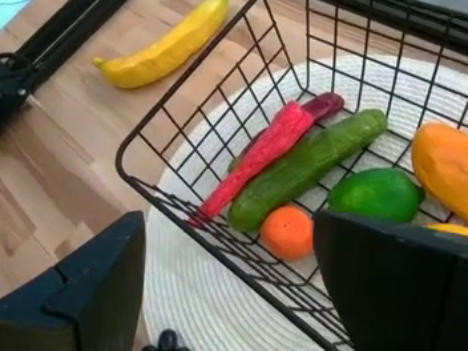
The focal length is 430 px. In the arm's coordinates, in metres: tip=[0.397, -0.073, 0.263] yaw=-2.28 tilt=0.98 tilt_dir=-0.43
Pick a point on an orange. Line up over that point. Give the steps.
Orange: at (287, 224)
Where the gripper would land: (319, 327)
Offset right in the picture ≈ -0.024 m
Offset up in the picture ≈ 0.095 m
Picture right, in the arm's axes = (cos(yaw), sin(yaw)) = (cos(-2.28), sin(-2.28)) = (-0.651, -0.759)
Picture up, in the arm's axes = (-sin(yaw), cos(yaw)) = (0.759, -0.651)
Move = offset right × picture right + offset up × picture up = -0.024 × (-0.651, -0.759) + 0.095 × (0.759, -0.651) = (0.088, -0.044) m
Goal = tip + move = (0.397, -0.073) + (0.088, -0.044) = (0.485, -0.117) m
Length of the move = √(0.088² + (-0.044)²) = 0.098 m
Already lined up (within 0.02 m)? 0.098 ≥ 0.02, so no
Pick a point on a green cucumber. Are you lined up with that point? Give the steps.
Green cucumber: at (318, 153)
Where the gripper would land: (319, 327)
Offset right in the picture ≈ 0.009 m
Offset up in the picture ≈ 0.152 m
Picture right, in the arm's axes = (cos(yaw), sin(yaw)) = (cos(-2.28), sin(-2.28)) = (-0.651, -0.759)
Picture up, in the arm's axes = (-sin(yaw), cos(yaw)) = (0.759, -0.651)
Move = offset right × picture right + offset up × picture up = 0.009 × (-0.651, -0.759) + 0.152 × (0.759, -0.651) = (0.110, -0.106) m
Goal = tip + move = (0.397, -0.073) + (0.110, -0.106) = (0.507, -0.179) m
Length of the move = √(0.110² + (-0.106)²) = 0.153 m
Lined up (within 0.02 m)? 0.153 ≥ 0.02, so no
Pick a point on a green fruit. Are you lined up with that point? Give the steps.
Green fruit: at (379, 194)
Where the gripper would land: (319, 327)
Offset right in the picture ≈ 0.048 m
Offset up in the picture ≈ 0.104 m
Picture right, in the arm's axes = (cos(yaw), sin(yaw)) = (cos(-2.28), sin(-2.28)) = (-0.651, -0.759)
Picture up, in the arm's axes = (-sin(yaw), cos(yaw)) = (0.759, -0.651)
Move = offset right × picture right + offset up × picture up = 0.048 × (-0.651, -0.759) + 0.104 × (0.759, -0.651) = (0.048, -0.104) m
Goal = tip + move = (0.397, -0.073) + (0.048, -0.104) = (0.445, -0.177) m
Length of the move = √(0.048² + (-0.104)²) = 0.115 m
Lined up (within 0.02 m)? 0.115 ≥ 0.02, so no
